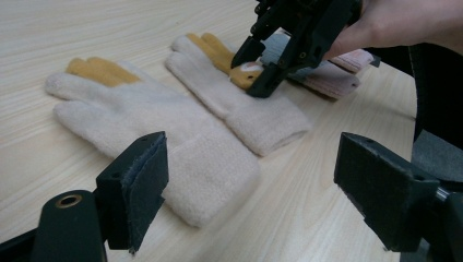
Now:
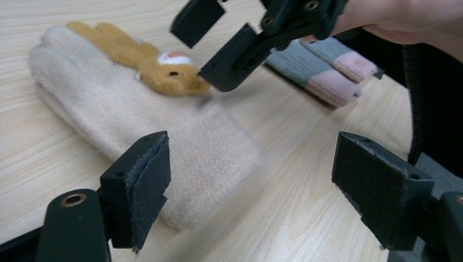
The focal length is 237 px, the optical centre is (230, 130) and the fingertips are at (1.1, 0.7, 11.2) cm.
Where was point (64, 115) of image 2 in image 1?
[82, 133]
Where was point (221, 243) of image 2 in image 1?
[239, 238]
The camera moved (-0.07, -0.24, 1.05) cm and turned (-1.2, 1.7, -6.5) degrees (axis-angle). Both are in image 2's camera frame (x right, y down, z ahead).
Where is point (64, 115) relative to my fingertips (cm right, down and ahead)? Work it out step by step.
In image 1: (82, 133)
Lens distortion: small
Corrected for the turn = (82, 133) rotated by (1.2, -1.7, 6.5) degrees = (73, 111)
Disparity in x = 73 − 64 = 9 px, too small to triangulate
Depth ≈ 14.4 cm
Right of the camera = (x − centre x) × depth ÷ focal length = (64 − 230) × 14.4 ÷ 237 = -10.1 cm
Down from the camera = (y − centre y) × depth ÷ focal length = (115 − 130) × 14.4 ÷ 237 = -0.9 cm
From the fingertips = (right, down, depth) − fingertips = (-10.1, -0.9, 14.4) − (1.1, 0.7, 11.2) = (-11.2, -1.6, 3.2) cm
Between the fingers? no
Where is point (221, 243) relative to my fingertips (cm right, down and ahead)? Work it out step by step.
In image 1: (239, 238)
Lens distortion: small
Corrected for the turn = (239, 238) rotated by (1.2, -1.7, 6.5) degrees = (220, 232)
Disparity in y = 232 − 243 = -11 px
Pixels from centre = 232 − 130 = 102 px
Depth = (focal length × move down − pixels from centre × move ahead) ÷ disparity = (237 × (-0.24) − 102 × 1.05) ÷ (-11) = (-56.88 − 107.1) ÷ (-11) = -163.98 ÷ (-11) = 14.9 cm
Right of the camera = (x − centre x) × depth ÷ focal length = (221 − 230) × 14.9 ÷ 237 = -0.6 cm
Down from the camera = (y − centre y) × depth ÷ focal length = (243 − 130) × 14.9 ÷ 237 = 7.1 cm
From the fingertips = (right, down, depth) − fingertips = (-0.6, 7.1, 14.9) − (1.1, 0.7, 11.2) = (-1.7, 6.4, 3.7) cm
Between the fingers? no
